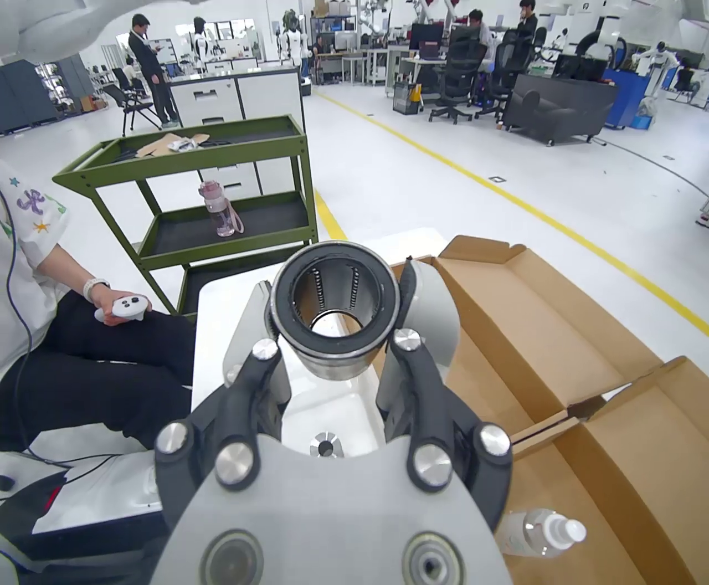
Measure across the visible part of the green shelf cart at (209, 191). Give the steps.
Actual size ≈ 67.3 cm
Opposite edges: (121, 244), (304, 134)
Apparent size = √((304 - 121)² + (244 - 134)²) = 214 px
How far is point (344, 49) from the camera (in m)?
4.952
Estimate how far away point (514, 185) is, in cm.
199.3
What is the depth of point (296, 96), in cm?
153.0
